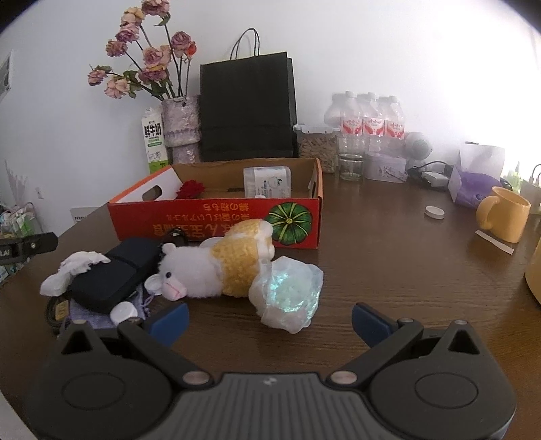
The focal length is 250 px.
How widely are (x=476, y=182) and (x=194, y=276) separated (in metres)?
0.589

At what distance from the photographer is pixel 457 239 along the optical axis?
0.328 metres

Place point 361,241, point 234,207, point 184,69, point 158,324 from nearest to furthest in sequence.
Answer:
point 158,324
point 234,207
point 361,241
point 184,69

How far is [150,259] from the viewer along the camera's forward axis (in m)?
0.282

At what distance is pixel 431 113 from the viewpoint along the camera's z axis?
551mm

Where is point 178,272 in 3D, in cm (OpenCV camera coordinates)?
(-9.0, 2.8, 23.2)

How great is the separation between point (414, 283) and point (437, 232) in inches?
6.19

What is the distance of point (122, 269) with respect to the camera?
24.8cm

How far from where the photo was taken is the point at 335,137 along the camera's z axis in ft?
1.886

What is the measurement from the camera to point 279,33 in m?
0.533

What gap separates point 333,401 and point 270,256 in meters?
0.209

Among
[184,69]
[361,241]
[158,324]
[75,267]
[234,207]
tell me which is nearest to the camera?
[158,324]

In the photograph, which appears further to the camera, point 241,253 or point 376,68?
point 376,68

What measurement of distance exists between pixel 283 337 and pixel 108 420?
0.612ft

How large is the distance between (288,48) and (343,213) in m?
0.527

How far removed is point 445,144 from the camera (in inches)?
22.92

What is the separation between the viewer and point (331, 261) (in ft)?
0.995

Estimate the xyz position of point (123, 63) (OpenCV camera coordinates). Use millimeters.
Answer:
(-552, -677, 638)

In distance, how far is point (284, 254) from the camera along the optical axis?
31.8cm

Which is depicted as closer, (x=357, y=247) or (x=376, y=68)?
(x=357, y=247)

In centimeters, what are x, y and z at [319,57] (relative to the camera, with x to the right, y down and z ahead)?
(13.6, -52.4, 55.2)

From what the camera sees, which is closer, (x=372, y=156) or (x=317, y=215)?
(x=317, y=215)

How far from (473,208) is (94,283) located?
0.687m
